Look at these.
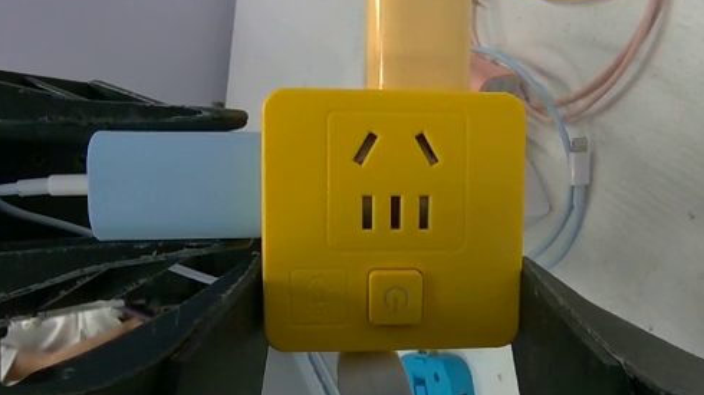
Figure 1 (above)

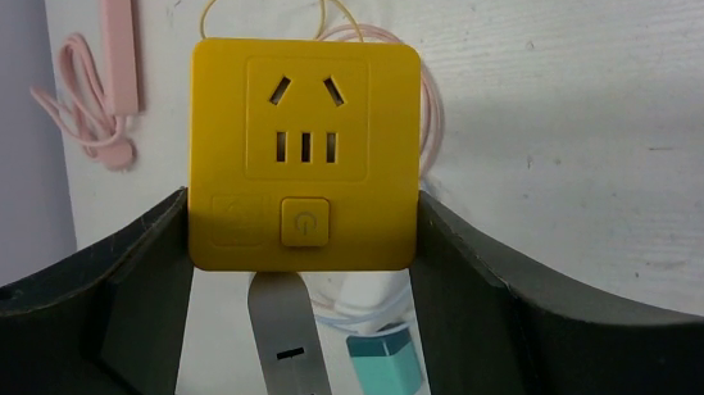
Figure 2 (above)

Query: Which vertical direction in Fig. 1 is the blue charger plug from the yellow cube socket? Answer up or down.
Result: down
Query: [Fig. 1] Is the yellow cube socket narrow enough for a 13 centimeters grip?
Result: yep
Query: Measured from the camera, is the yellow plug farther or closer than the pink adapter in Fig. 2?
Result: closer
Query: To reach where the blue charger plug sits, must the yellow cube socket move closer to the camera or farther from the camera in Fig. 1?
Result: farther
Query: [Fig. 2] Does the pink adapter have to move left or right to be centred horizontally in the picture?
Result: right
